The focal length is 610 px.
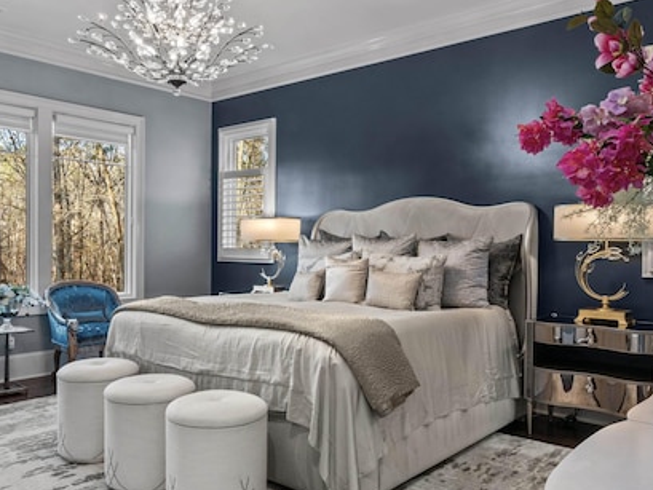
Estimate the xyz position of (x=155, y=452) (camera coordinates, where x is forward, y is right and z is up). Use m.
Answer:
(2.87, -0.82, -0.99)

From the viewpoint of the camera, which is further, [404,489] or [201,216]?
[201,216]

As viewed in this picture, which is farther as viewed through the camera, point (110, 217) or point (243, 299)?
point (110, 217)

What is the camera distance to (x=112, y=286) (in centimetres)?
619

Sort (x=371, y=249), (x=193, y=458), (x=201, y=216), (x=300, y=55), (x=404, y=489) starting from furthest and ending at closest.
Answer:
(x=201, y=216)
(x=300, y=55)
(x=371, y=249)
(x=404, y=489)
(x=193, y=458)

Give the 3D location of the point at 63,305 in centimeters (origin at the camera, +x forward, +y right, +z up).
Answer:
(535, -234, -54)

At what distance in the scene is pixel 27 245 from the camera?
5514 millimetres

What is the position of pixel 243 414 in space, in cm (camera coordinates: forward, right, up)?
(256, -35, -72)

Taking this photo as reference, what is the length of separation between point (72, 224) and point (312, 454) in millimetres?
4084

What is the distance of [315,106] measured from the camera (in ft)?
19.4

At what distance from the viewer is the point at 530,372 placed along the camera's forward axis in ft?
13.3

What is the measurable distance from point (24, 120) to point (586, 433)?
17.1 ft

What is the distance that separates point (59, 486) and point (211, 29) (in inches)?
99.9

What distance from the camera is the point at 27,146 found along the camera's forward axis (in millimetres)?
5520

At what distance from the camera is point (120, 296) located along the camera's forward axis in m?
6.18

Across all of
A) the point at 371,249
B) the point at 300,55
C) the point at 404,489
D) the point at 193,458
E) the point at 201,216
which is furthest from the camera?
the point at 201,216

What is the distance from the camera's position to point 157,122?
6.42 meters

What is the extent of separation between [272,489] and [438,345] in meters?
1.16

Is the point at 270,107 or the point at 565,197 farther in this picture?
the point at 270,107

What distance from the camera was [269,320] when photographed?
10.0 ft

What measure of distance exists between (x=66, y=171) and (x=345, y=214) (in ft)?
8.98

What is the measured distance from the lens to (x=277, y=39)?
5343mm

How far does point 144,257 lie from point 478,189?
11.5ft
